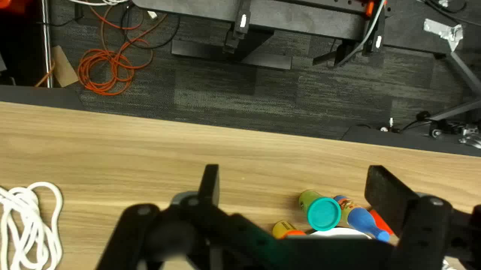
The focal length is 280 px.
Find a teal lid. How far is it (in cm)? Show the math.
Location: (324, 208)
Edge pixels: (307, 214), (340, 214)
Size in pixels = 340 - 307 = 33 px
Real size ≈ 5.0 cm
Distance from the camera = focal length × real size / size in pixels = 280 × 5.0 / 33 = 42.4 cm
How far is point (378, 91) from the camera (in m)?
1.620
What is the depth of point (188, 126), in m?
0.401
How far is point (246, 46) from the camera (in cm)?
98.9
